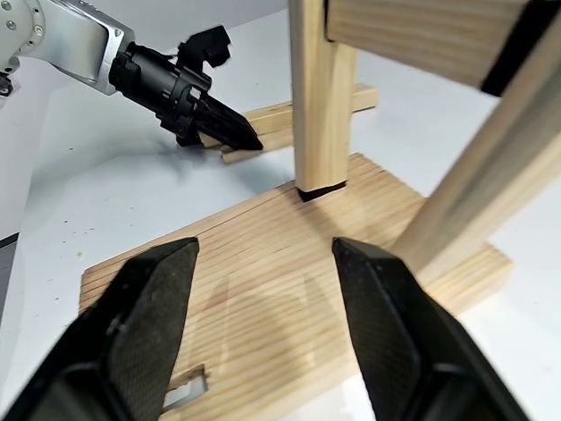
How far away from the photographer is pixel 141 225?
25.7 cm

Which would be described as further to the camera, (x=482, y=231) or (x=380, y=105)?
(x=380, y=105)

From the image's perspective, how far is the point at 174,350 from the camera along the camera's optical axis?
0.08 meters

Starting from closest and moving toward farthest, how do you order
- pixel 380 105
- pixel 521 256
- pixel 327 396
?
pixel 327 396 < pixel 521 256 < pixel 380 105

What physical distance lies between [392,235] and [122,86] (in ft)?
0.84

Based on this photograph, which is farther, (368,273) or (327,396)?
(327,396)

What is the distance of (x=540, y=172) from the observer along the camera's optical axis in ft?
0.26

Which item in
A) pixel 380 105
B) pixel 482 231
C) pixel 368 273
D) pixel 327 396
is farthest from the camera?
pixel 380 105

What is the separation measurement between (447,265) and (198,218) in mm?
198

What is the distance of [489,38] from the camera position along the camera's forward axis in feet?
0.26

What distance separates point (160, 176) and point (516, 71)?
310 millimetres

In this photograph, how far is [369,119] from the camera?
0.32 meters

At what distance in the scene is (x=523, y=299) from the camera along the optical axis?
0.15 m

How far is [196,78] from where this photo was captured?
0.26 metres

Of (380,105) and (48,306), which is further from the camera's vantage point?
(380,105)

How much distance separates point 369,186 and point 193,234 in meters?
0.14

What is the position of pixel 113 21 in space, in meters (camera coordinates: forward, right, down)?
(0.235, -0.141, -0.158)

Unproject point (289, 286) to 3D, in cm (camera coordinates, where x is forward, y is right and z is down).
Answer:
(15.6, 0.5, 4.5)

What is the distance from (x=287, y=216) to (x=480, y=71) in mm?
132

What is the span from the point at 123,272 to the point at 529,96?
11.0 centimetres

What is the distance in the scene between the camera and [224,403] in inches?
4.72

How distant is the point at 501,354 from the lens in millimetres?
135

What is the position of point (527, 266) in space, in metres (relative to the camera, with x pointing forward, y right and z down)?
(0.166, 0.151, 0.035)
